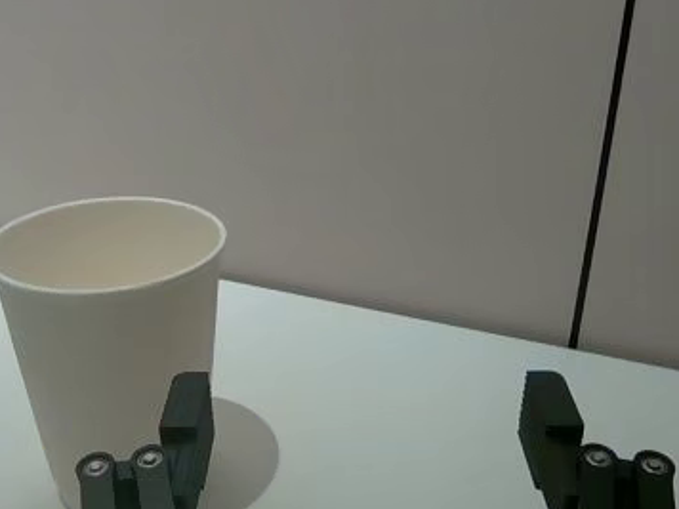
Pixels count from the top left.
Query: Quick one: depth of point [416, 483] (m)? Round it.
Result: Approximately 0.33 metres.
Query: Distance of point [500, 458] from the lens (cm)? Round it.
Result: Approximately 35 centimetres.
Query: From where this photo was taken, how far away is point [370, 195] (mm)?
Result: Approximately 445 millimetres.
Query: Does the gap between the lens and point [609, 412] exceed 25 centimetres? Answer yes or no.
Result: Yes.
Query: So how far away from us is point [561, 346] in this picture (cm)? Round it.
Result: Approximately 44 centimetres.
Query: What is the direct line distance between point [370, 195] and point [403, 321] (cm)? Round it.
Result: Approximately 8 centimetres.
